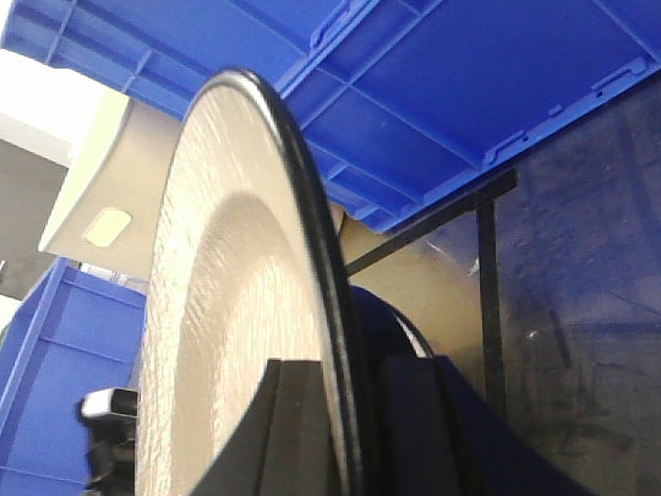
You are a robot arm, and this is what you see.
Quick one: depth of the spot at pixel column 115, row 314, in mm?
1026 mm.

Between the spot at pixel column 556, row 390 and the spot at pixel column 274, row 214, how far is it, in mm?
240 mm.

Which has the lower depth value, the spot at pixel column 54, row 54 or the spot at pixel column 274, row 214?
The spot at pixel column 274, row 214.

